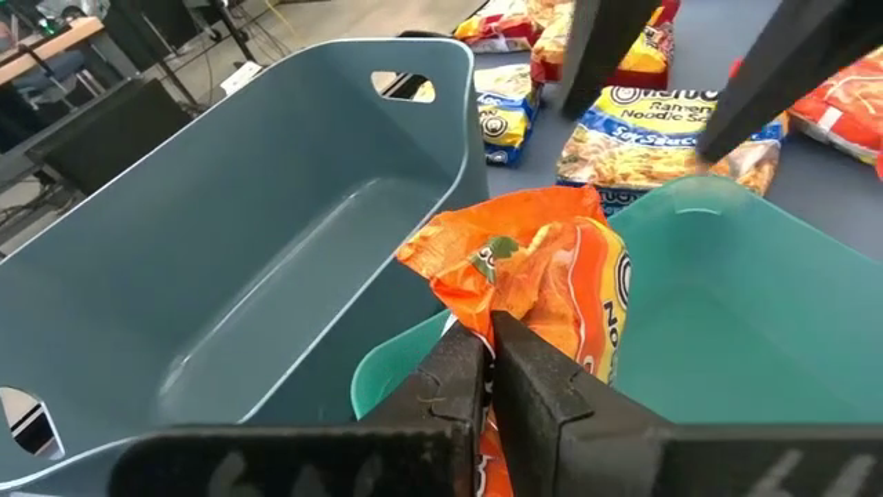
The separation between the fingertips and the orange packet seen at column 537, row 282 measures 17 mm.
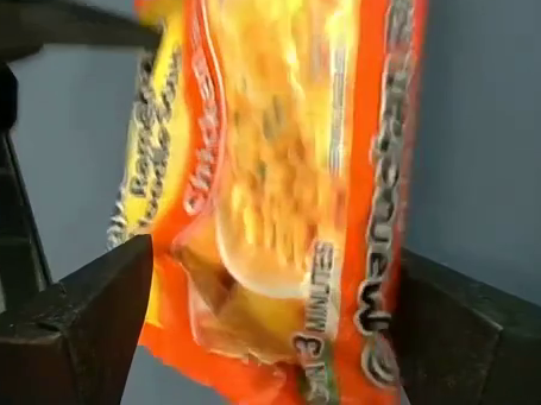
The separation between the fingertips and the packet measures 29 mm.
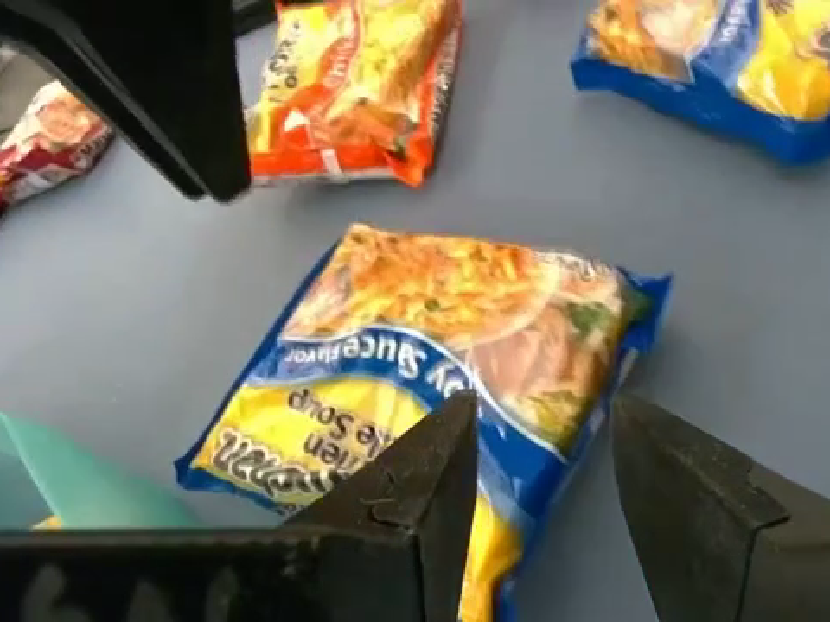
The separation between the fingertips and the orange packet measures 211 mm.
